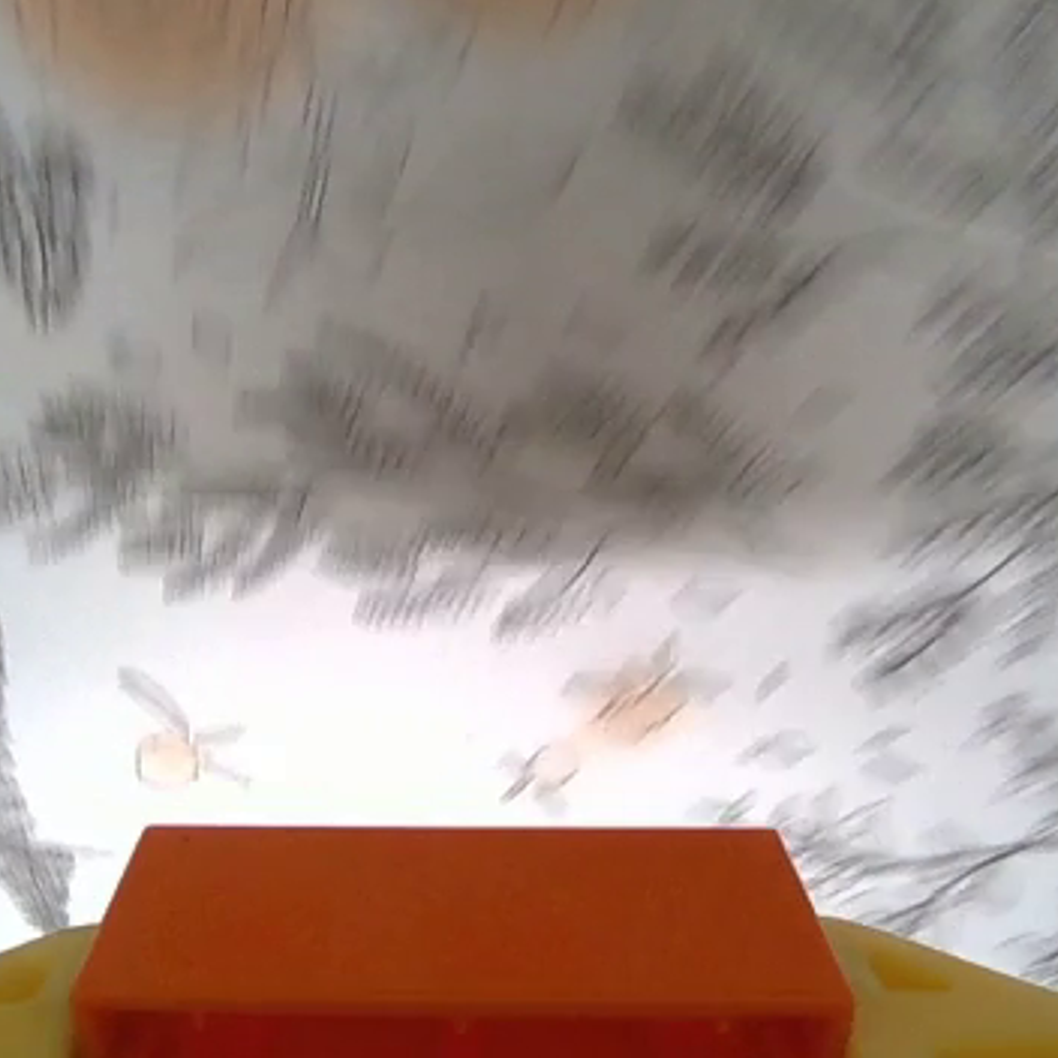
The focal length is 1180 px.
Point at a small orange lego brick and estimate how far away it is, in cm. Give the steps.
Position in the image: (365, 1044)
Endpoints: (76, 1044), (846, 1044)
Apparent span = 846 − 76 = 770 px
Physical span ≈ 4.8 cm
Distance = focal length × physical span ÷ apparent span = 1180 × 4.8 ÷ 770 = 7.4 cm
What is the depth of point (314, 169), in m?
0.142
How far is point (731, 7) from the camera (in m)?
0.135
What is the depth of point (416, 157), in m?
0.141
